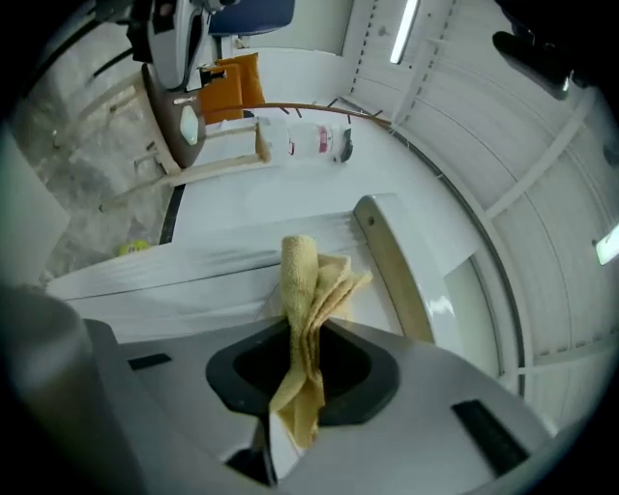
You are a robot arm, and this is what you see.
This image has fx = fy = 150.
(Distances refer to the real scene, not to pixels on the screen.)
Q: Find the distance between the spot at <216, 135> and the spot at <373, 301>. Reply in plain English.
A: The direct distance between the spot at <216, 135> and the spot at <373, 301> works out to 85.0 cm.
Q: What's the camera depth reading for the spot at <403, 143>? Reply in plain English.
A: The camera depth at the spot at <403, 143> is 176.7 cm.
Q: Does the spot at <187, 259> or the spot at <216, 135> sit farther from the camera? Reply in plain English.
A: Comparing how far the spot at <187, 259> and the spot at <216, 135> are from the camera, the farther is the spot at <216, 135>.
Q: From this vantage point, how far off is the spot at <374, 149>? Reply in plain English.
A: The spot at <374, 149> has a depth from the camera of 139.8 cm.
